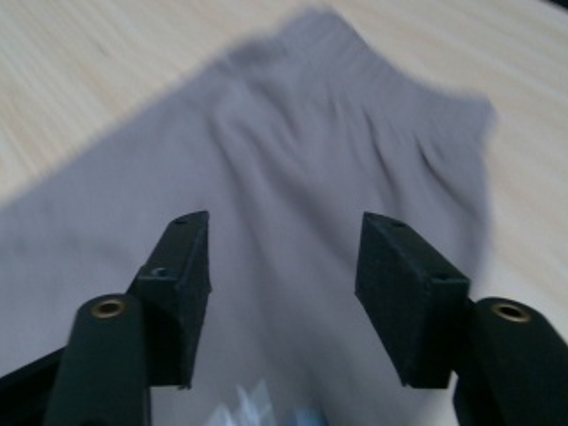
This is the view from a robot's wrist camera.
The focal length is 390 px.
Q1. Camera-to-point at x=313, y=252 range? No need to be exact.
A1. 0.18 metres

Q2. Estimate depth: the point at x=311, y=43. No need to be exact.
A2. 0.25 metres

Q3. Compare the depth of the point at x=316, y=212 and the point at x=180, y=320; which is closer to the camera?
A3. the point at x=180, y=320

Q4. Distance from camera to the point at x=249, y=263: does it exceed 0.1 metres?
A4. yes

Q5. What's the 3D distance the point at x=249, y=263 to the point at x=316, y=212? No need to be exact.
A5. 0.04 metres

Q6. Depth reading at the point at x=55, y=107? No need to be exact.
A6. 0.21 metres

